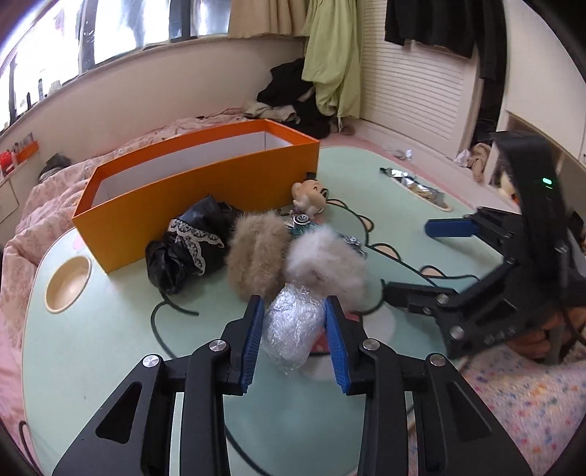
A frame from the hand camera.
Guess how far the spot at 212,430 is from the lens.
About 39 millimetres.

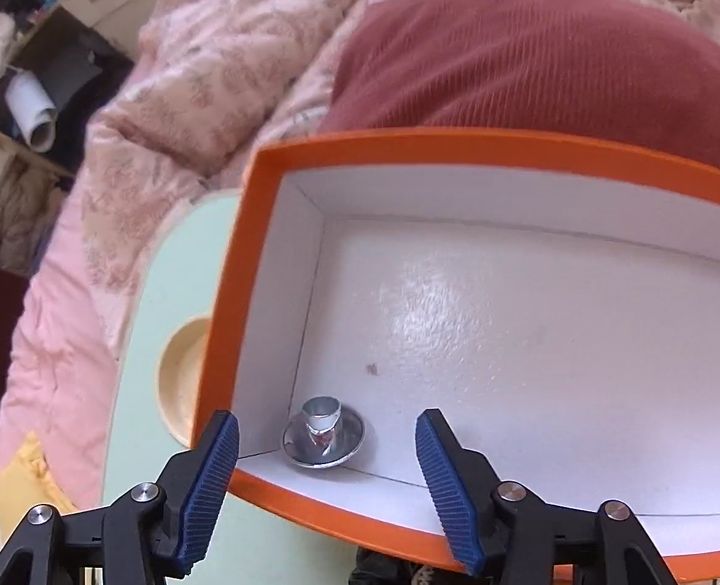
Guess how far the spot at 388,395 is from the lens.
About 161 millimetres.

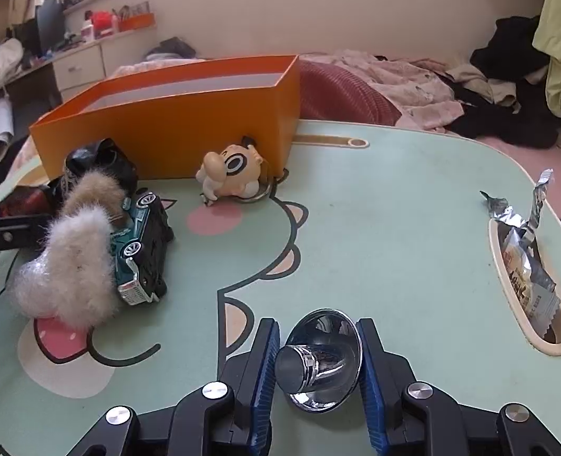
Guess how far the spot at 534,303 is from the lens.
About 119 millimetres.

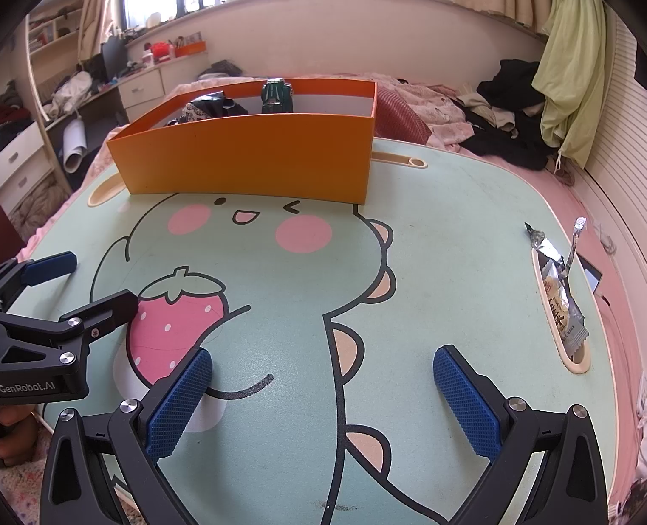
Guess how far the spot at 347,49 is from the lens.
About 991 millimetres.

